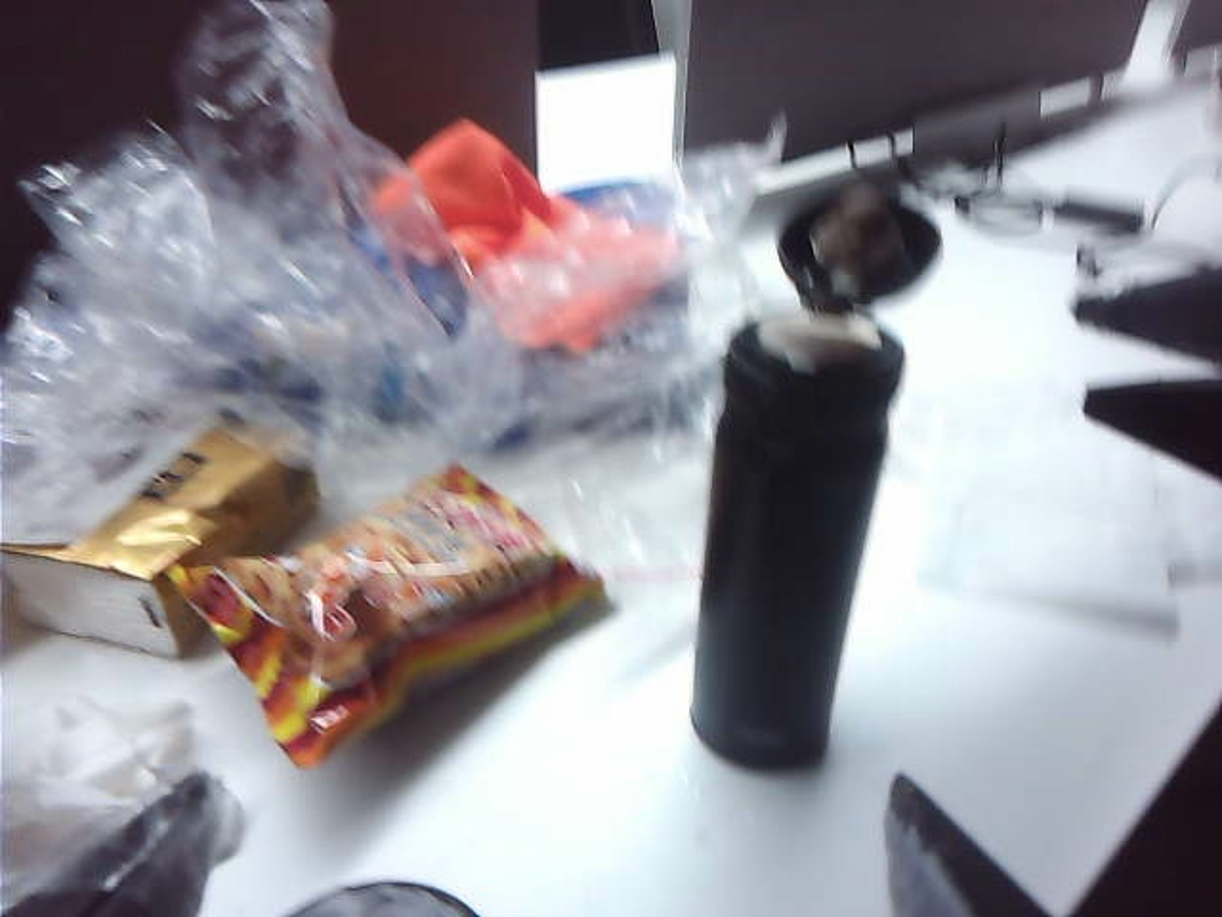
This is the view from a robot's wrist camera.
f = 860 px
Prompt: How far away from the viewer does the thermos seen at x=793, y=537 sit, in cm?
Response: 30.8 cm

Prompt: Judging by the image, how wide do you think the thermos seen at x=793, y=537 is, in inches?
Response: 2.2 in

